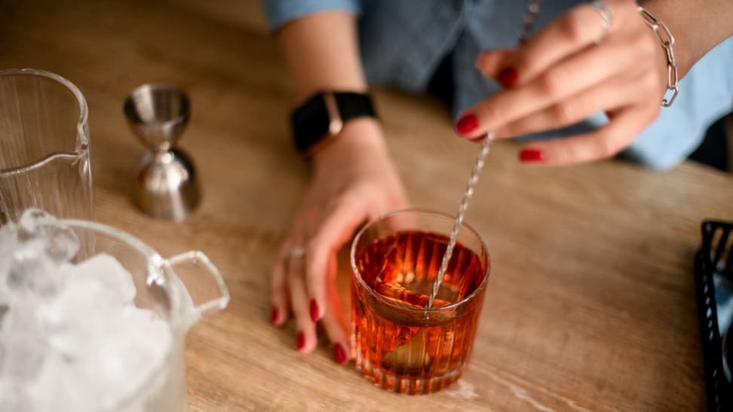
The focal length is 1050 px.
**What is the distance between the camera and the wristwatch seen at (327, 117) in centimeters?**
78.1 centimeters

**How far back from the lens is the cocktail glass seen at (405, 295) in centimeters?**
62.7 centimeters

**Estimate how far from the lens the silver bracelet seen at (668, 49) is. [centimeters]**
62.8 centimeters

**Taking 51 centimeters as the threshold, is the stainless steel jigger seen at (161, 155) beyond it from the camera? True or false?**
true

